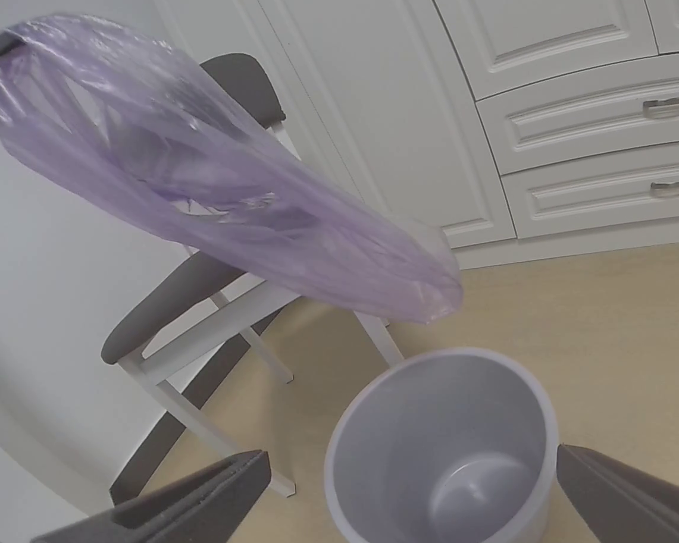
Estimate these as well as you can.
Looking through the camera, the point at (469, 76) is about 56.6cm away.
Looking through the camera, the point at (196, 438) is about 90.0cm away.
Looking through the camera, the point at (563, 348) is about 47.3cm away.
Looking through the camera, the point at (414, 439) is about 37.6cm away.
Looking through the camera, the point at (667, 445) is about 22.9cm away.
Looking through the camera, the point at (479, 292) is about 76.0cm away.
